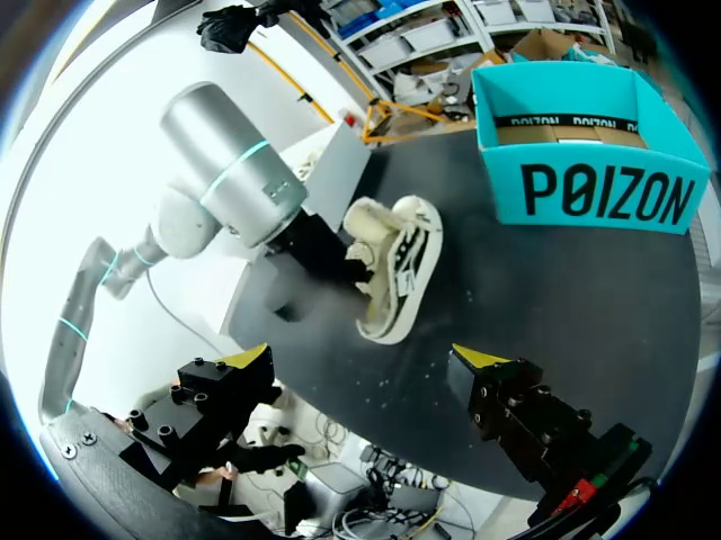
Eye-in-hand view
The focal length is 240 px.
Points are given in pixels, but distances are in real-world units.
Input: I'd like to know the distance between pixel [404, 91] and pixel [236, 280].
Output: approximately 93.2 in
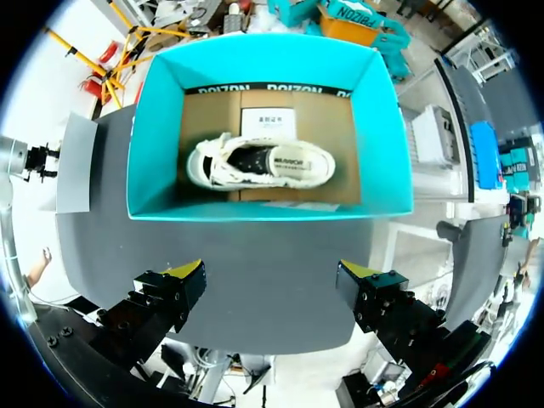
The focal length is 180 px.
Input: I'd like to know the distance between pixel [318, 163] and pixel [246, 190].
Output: approximately 5.6 in
